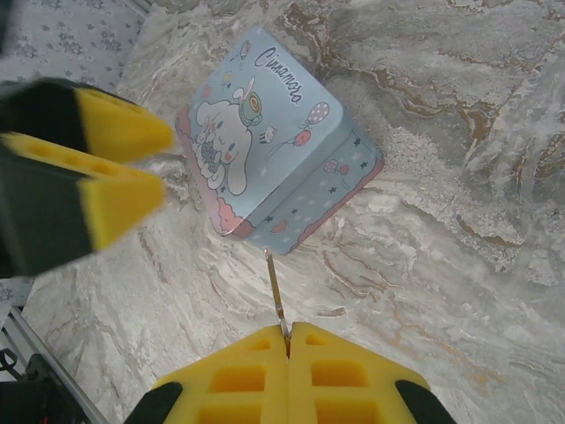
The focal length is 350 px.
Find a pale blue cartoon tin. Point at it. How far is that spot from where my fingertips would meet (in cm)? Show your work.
Where the fingertips would meet: at (287, 342), depth: about 9.3 cm
Pale blue cartoon tin: at (277, 154), depth: about 24.3 cm
Forward = object depth - fingertip depth = 24.3 - 9.3 = 15.0 cm
Right of the fingertips: about -0.5 cm
Down from the fingertips: about -7.6 cm
Straight-line distance = sqrt(forward^2 + right^2 + down^2) = sqrt(15.0^2 + (-0.5)^2 + (-7.6)^2) = 16.8 cm
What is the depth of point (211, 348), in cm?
32.5
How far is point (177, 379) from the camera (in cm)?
6.6
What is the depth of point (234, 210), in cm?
25.3
